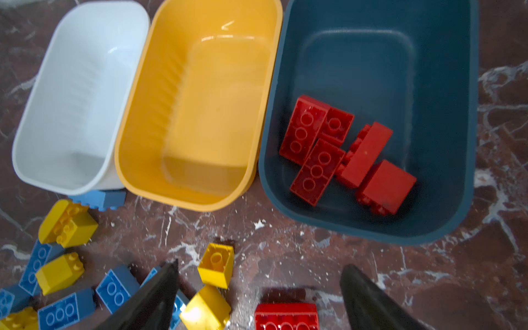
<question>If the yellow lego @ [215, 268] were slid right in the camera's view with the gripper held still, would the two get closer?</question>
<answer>yes</answer>
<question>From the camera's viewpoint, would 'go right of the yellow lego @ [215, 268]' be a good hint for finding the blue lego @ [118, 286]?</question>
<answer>no</answer>
